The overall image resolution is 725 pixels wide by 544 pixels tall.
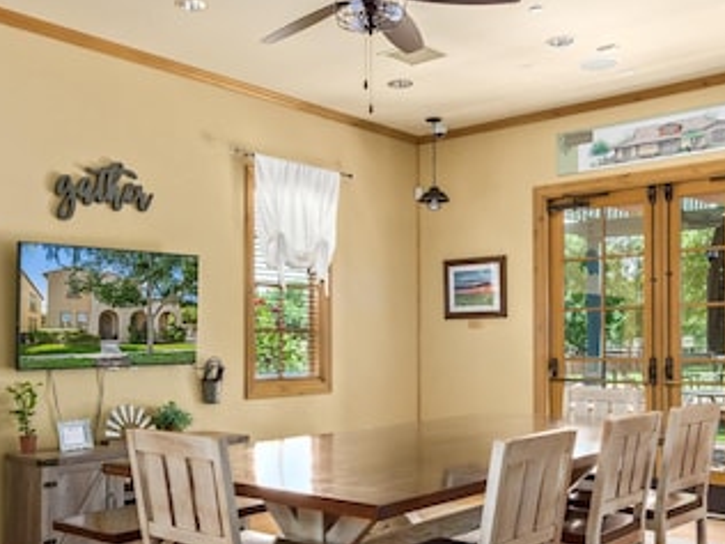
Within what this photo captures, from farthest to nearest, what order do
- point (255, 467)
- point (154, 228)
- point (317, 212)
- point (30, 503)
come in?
1. point (317, 212)
2. point (154, 228)
3. point (30, 503)
4. point (255, 467)

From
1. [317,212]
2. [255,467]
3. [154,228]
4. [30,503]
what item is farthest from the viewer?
[317,212]

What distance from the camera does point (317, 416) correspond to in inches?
250

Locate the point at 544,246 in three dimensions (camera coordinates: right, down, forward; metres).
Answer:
(1.45, -0.19, 6.63)

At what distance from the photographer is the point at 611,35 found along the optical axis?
16.7 ft

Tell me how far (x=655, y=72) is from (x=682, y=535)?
3082 mm

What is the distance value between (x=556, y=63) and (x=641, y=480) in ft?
10.3

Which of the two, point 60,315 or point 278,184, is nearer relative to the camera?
point 60,315

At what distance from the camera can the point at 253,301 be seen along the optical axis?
5934 mm

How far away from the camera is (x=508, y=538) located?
2548 mm

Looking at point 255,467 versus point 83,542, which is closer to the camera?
point 255,467

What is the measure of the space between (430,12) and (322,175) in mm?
1962

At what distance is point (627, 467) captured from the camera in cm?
322

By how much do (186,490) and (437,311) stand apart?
191 inches

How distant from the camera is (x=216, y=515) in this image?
2.53 meters

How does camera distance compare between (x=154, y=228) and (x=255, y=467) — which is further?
(x=154, y=228)

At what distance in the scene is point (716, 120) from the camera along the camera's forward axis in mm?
5843

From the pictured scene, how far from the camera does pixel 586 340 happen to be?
637cm

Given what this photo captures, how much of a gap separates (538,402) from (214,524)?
4.44 m

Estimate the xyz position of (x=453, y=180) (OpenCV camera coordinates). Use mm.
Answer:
(782, -779, 7252)

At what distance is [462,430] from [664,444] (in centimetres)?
101

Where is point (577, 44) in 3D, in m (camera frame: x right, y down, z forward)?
(1.32, -1.39, 5.24)

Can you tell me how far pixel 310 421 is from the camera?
6.28 m
